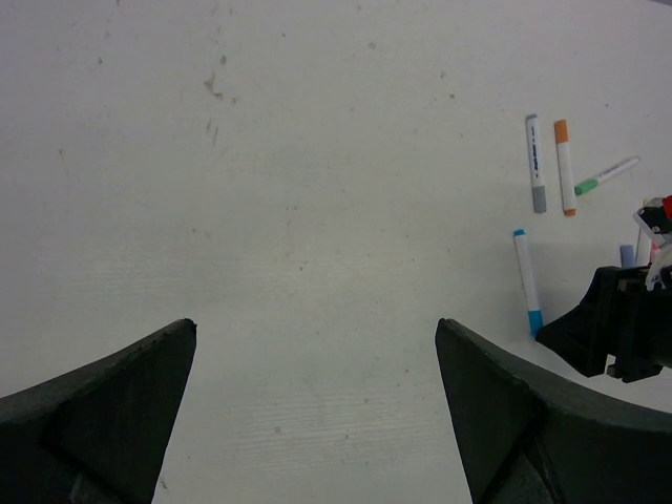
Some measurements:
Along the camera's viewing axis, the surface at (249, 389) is 356 mm out.
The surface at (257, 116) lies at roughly 396 mm from the camera.
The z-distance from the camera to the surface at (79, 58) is 354 mm.
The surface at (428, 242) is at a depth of 433 mm.
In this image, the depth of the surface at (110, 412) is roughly 89 mm.
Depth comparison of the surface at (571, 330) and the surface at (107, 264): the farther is the surface at (571, 330).
